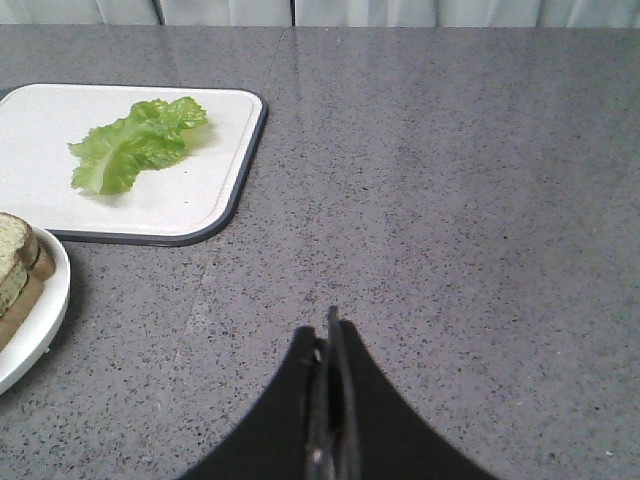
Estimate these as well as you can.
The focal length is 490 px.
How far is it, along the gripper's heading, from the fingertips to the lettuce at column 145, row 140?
0.373 meters.
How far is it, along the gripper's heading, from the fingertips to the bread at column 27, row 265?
0.220 meters.
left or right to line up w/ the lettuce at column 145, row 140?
Left.
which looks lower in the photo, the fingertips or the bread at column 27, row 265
The fingertips.
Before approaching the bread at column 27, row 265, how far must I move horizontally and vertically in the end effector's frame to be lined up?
0.209 meters left and 0.077 meters down.
